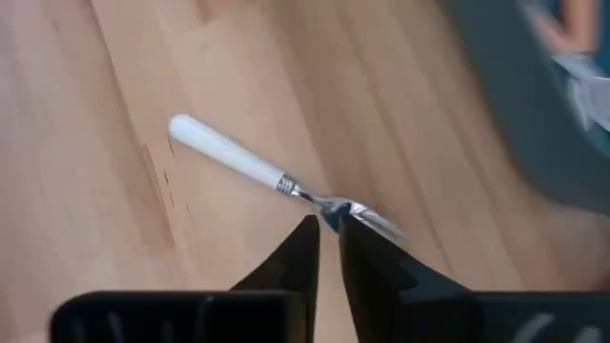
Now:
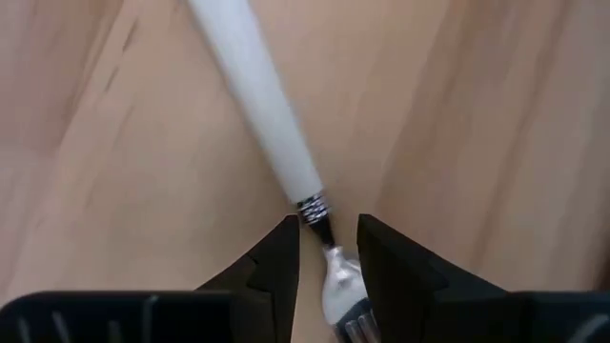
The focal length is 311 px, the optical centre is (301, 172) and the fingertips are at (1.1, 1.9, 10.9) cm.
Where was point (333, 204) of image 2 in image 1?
[298, 179]
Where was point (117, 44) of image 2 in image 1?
[163, 183]
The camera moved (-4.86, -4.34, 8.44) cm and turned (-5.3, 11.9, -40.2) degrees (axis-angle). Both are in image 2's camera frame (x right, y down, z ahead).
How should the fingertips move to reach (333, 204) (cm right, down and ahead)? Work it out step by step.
In image 1: (298, 179)
Lens distortion: small
With the camera's turn undone = (298, 179) rotated by (5.3, -11.9, 40.2) degrees = (243, 126)
Shift in x = 243 - 333 = -90 px
Pixels from centre = 243 - 301 = -58 px
Depth = (focal length * move right - pixels from centre * move ahead) / shift = (311 * (-4.86) - (-58) * 8.44) / (-90) = (-1511.46 - (-489.52)) / (-90) = -1021.94 / (-90) = 11.4 cm
Right of the camera = (x - centre x) * depth / focal length = (333 - 301) * 11.4 / 311 = 1.2 cm
Down from the camera = (y - centre y) * depth / focal length = (204 - 172) * 11.4 / 311 = 1.2 cm
From the fingertips = (right, down, depth) - fingertips = (1.2, 1.2, 11.4) - (1.1, 1.9, 10.9) = (0.1, -0.7, 0.5) cm
If I closed now, would that point be between the fingertips? maybe
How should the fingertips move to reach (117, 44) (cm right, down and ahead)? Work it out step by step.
In image 1: (163, 183)
Lens distortion: small, but there's too little parallax to triangulate reliably
Estimated depth: about 10.2 cm
Right of the camera = (x - centre x) * depth / focal length = (117 - 301) * 10.2 / 311 = -6.0 cm
Down from the camera = (y - centre y) * depth / focal length = (44 - 172) * 10.2 / 311 = -4.2 cm
From the fingertips = (right, down, depth) - fingertips = (-6.0, -4.2, 10.2) - (1.1, 1.9, 10.9) = (-7.1, -6.1, -0.7) cm
If I closed now, would that point be between the fingertips? no
